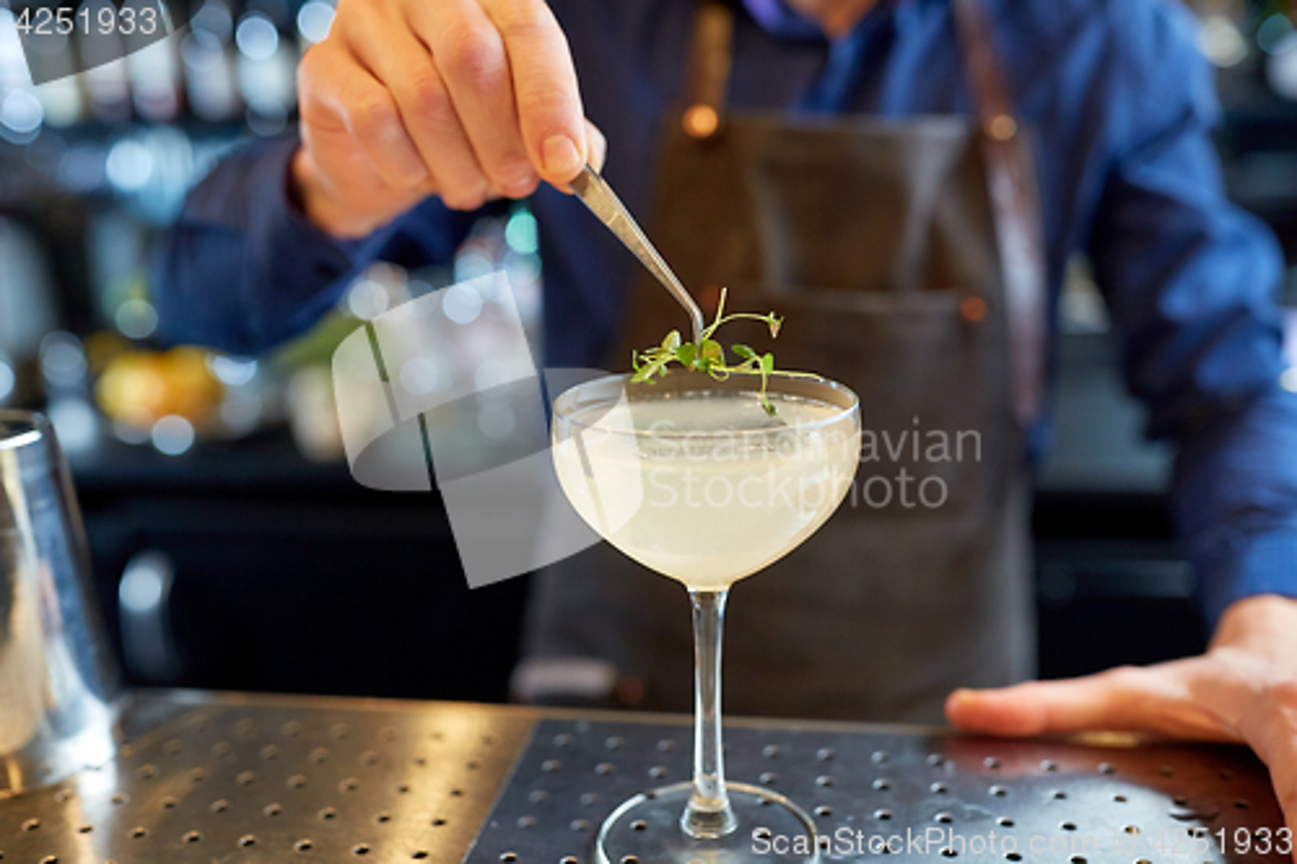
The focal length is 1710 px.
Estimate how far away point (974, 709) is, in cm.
58.2
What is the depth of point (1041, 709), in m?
0.578
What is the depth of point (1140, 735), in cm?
58.0
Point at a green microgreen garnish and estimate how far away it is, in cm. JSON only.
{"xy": [714, 354], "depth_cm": 52.4}
